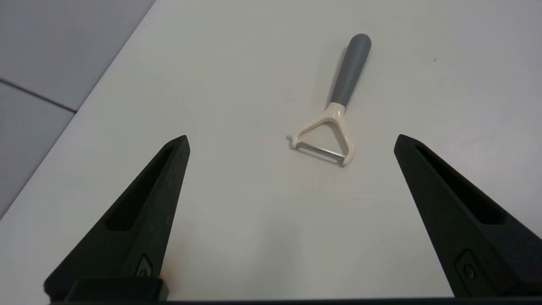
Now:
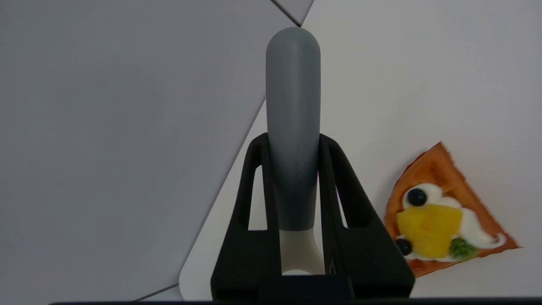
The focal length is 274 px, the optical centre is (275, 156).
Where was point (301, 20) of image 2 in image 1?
[75, 109]
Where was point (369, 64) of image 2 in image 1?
[116, 153]
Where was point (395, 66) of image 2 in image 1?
[131, 157]
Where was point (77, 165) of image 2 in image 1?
out of view
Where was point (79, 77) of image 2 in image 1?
out of view
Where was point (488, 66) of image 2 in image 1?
hidden
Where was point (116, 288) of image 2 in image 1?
out of view
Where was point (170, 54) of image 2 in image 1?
out of view
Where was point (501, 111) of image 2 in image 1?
[183, 198]
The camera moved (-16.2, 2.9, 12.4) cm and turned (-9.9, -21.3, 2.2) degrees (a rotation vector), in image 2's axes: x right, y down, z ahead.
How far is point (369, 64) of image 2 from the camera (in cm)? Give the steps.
In image 1: (116, 153)
Lens distortion: small
Corrected for the turn = (116, 153) rotated by (9.9, 21.3, -2.2) degrees = (231, 112)
Shift in x = 231 - 369 = -138 px
Pixels from centre = 231 - 275 = -44 px
Depth = (focal length · move right - pixels from centre · move ahead) / shift = (274 · (-16.2) - (-44) · 12.4) / (-138) = (-4438.8 - (-545.6)) / (-138) = -3893.2 / (-138) = 28.2 cm
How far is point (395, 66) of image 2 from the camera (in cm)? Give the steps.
In image 1: (131, 157)
Lens distortion: small
Corrected for the turn = (131, 157) rotated by (9.9, 21.3, -2.2) degrees = (243, 114)
Shift in x = 243 - 395 = -152 px
Pixels from centre = 243 - 275 = -32 px
Depth = (focal length · move right - pixels from centre · move ahead) / shift = (274 · (-16.2) - (-32) · 12.4) / (-152) = (-4438.8 - (-396.8)) / (-152) = -4042 / (-152) = 26.6 cm
